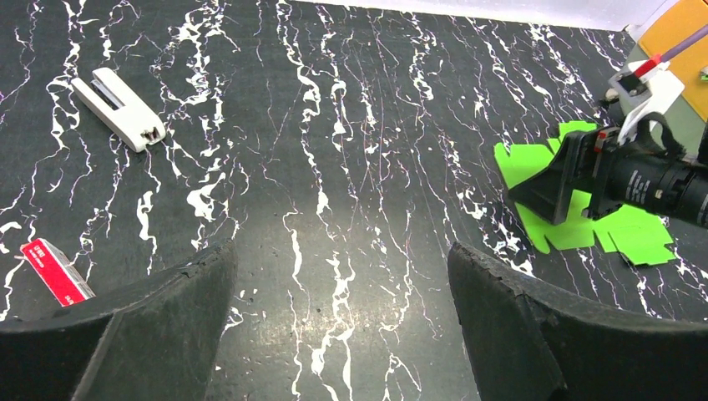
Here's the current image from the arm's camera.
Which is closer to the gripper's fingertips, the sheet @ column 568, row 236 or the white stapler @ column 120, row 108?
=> The white stapler.
